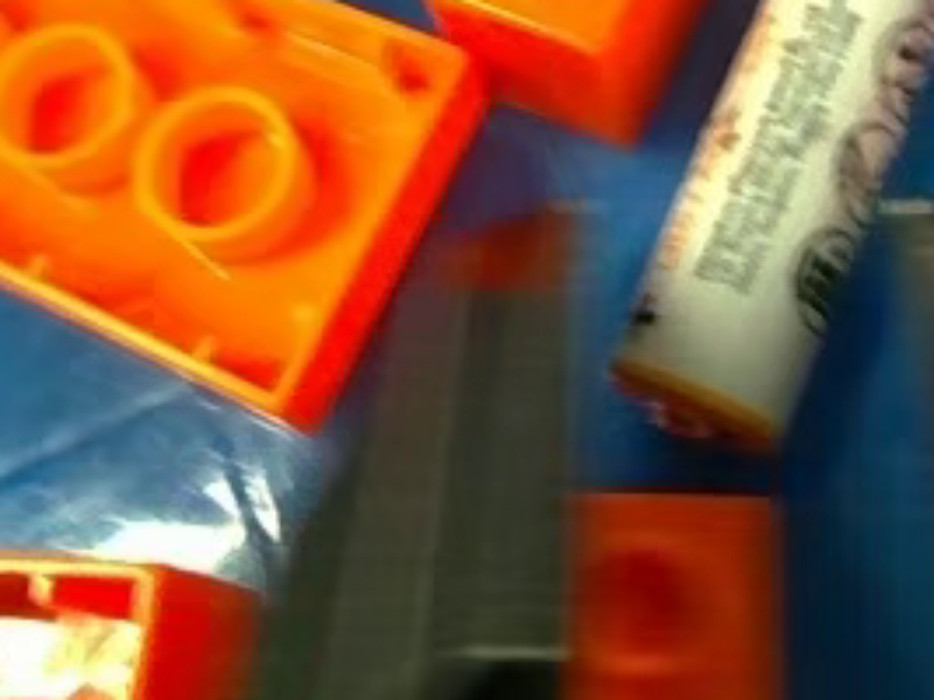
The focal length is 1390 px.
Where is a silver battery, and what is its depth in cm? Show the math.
Position in the image: (802, 141)
Edge pixels: (721, 97), (887, 164)
Size in the image = √((887 − 721)² + (164 − 97)²) = 179 px
Physical size ≈ 1.4 cm
Distance from the camera = focal length × physical size / size in the image = 1390 × 1.4 / 179 = 10.9 cm
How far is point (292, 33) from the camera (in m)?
0.113
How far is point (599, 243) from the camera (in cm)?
11.8
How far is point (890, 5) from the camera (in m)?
0.109
